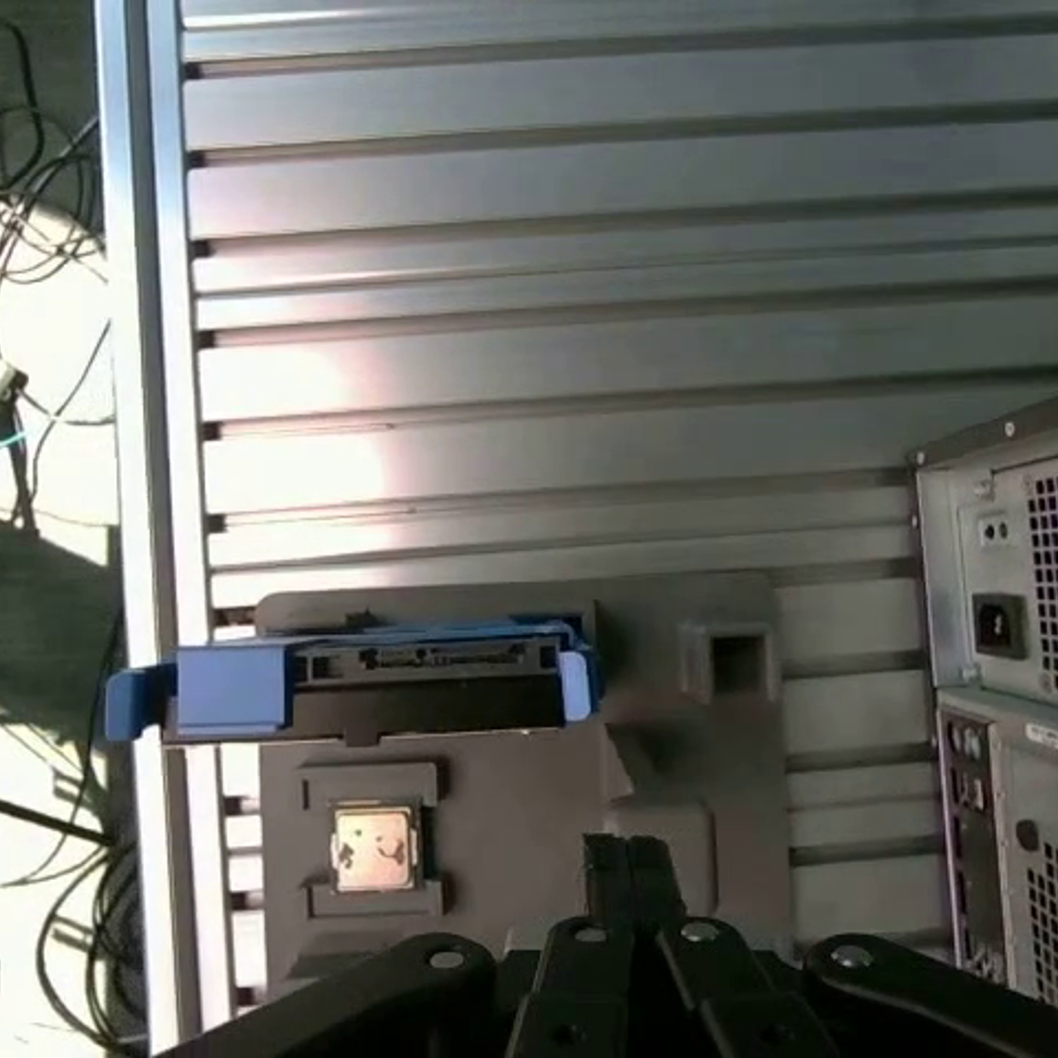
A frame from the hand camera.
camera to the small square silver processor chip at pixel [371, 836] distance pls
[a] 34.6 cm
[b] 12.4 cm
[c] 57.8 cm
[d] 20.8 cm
[a] 34.6 cm
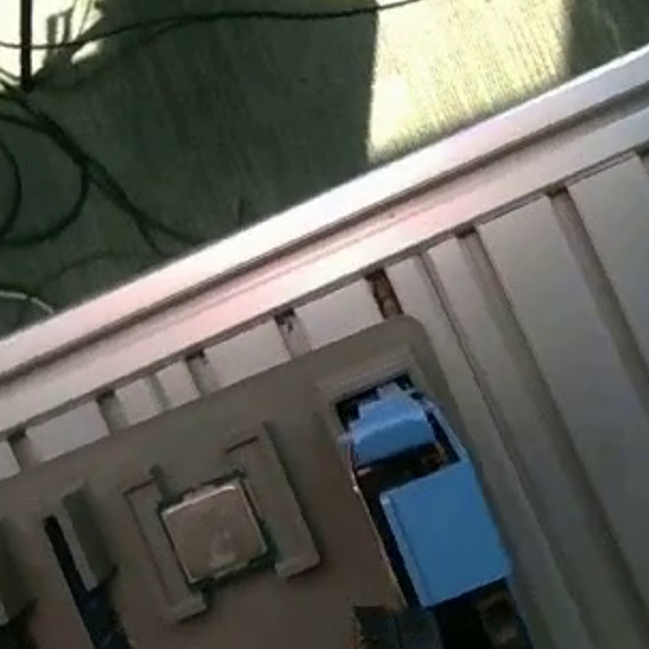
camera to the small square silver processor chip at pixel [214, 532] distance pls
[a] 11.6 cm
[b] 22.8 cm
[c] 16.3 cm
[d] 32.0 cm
[d] 32.0 cm
